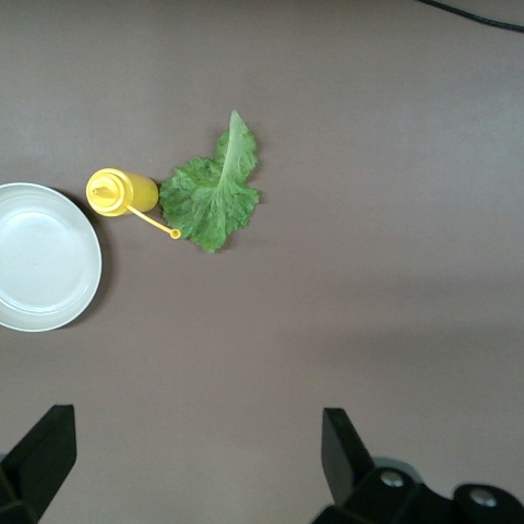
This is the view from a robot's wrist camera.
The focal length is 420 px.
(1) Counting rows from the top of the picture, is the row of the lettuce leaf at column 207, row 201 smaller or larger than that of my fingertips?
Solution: smaller
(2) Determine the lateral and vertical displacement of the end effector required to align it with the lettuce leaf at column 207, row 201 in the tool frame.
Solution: left by 0.6 inches; up by 3.7 inches
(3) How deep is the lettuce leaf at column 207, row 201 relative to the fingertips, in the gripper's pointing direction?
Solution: 15.4 inches
